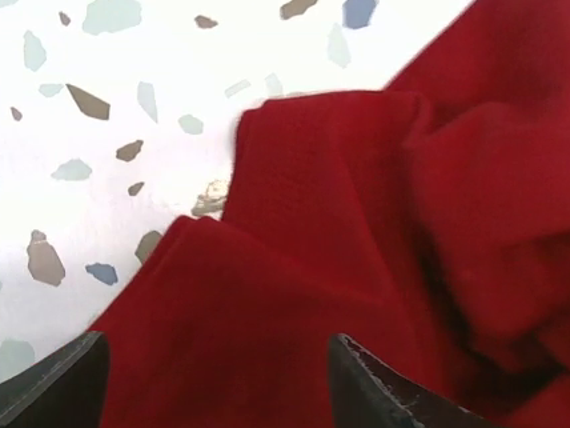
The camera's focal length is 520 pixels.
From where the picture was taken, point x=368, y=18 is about 20.4 centimeters away.
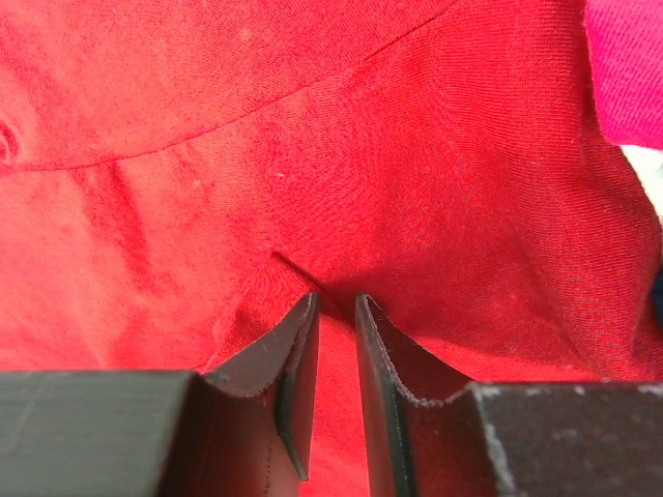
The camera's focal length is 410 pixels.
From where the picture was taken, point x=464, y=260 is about 12.7 centimeters away.
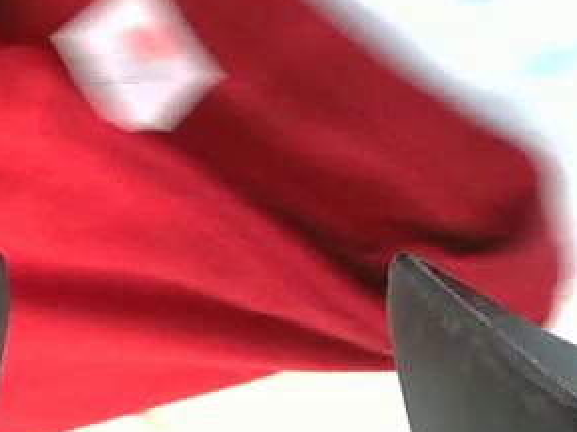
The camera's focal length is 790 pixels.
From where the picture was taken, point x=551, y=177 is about 17.7 centimeters away.
